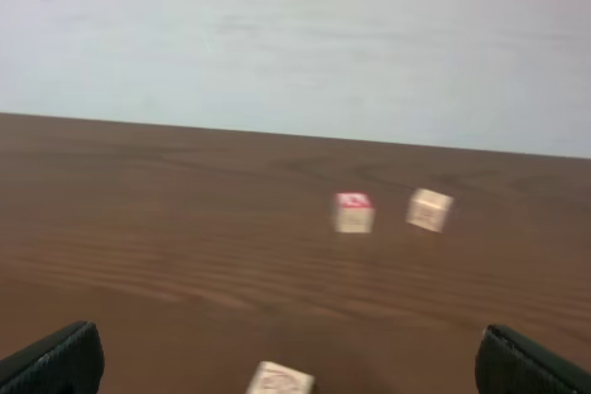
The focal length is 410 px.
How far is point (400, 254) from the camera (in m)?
0.394
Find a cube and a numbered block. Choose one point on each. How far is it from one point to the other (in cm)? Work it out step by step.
Cube: pixel (354, 211), depth ≈ 41.2 cm
Numbered block: pixel (429, 203), depth ≈ 41.8 cm
Offset in the image plane ≈ 7.9 cm
Depth offset = 41.8 − 41.2 = 0.6 cm
Straight-line distance = √(offset in the image plane² + depth offset²) = √(7.9² + 0.6²) = 7.9 cm
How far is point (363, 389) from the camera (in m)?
0.274
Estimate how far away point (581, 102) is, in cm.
59.0
